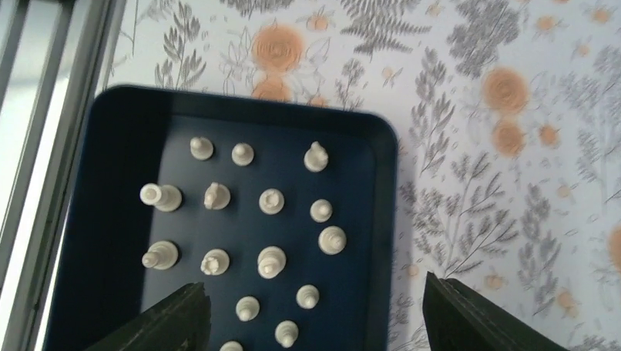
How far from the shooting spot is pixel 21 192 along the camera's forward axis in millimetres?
231

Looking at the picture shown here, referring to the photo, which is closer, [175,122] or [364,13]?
[175,122]

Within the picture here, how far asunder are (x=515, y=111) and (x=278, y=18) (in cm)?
21.4

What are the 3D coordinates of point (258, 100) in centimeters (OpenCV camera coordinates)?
(-3.2, -4.6, 20.4)

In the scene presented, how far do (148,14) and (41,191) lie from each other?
0.502 feet

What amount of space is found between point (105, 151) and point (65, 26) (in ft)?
0.401

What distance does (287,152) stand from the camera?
0.253 metres

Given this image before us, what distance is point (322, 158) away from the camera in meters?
0.232

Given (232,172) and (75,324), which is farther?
(232,172)

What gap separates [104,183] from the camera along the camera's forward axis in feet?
0.682

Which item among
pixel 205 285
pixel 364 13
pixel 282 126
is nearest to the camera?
pixel 205 285

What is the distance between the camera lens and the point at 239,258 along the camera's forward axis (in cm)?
23.8

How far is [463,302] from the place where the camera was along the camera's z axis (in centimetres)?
7.4

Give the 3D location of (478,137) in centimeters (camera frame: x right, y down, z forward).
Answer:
(13.9, -3.2, 27.1)

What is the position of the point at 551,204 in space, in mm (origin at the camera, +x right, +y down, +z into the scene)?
(201, 24, 269)

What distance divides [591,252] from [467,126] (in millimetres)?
147

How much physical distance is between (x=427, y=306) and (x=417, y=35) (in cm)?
25.2

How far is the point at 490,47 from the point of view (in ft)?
0.934

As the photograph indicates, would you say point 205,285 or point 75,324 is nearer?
point 75,324

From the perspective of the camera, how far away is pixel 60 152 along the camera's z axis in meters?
0.243

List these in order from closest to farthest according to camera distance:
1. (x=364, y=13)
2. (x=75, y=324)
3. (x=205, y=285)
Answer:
(x=75, y=324) < (x=205, y=285) < (x=364, y=13)

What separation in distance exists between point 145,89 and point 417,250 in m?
0.219

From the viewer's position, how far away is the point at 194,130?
24.9 cm
